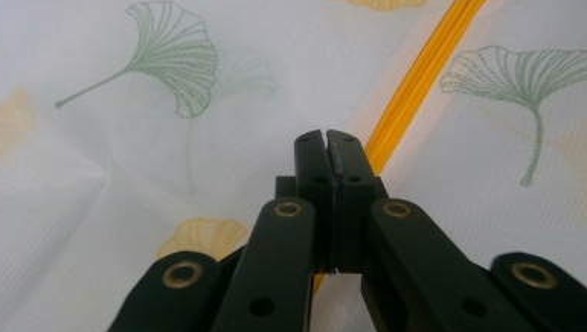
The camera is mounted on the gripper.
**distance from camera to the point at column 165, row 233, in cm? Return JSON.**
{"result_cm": 10.6}

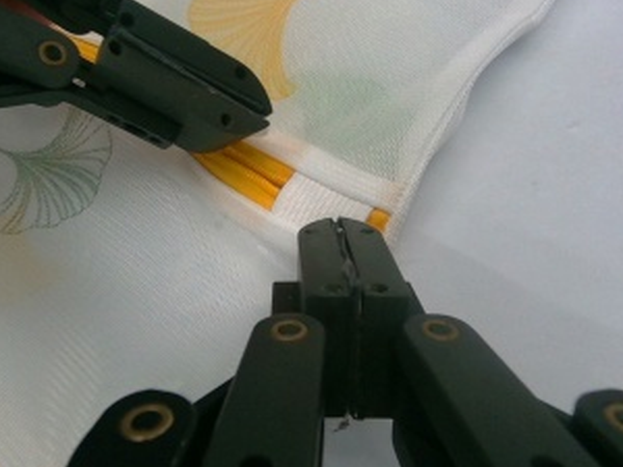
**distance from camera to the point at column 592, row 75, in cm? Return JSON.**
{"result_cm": 11.9}

